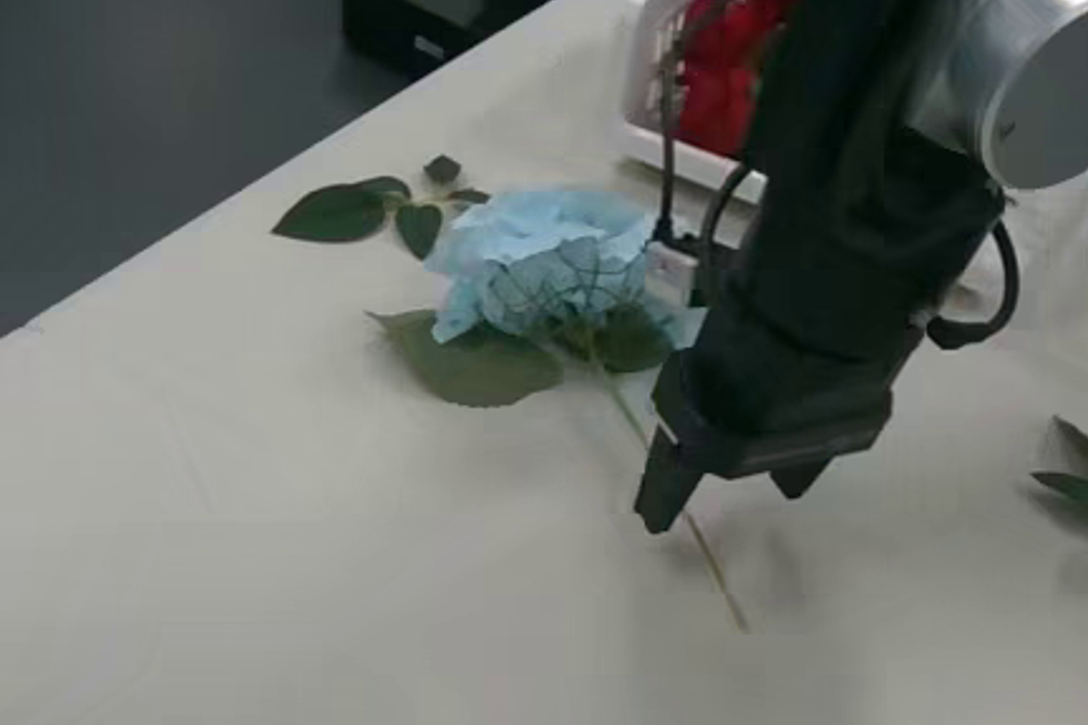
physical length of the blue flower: 12cm
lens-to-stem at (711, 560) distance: 53cm
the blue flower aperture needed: 8cm
